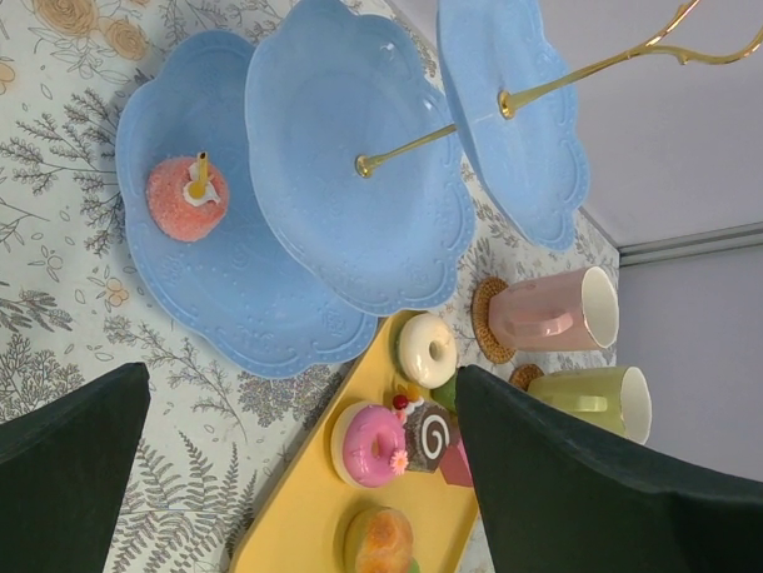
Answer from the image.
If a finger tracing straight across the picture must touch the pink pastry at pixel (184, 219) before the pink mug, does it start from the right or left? left
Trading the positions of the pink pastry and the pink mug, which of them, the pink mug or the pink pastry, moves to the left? the pink mug
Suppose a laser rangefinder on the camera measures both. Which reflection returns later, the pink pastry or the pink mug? the pink mug
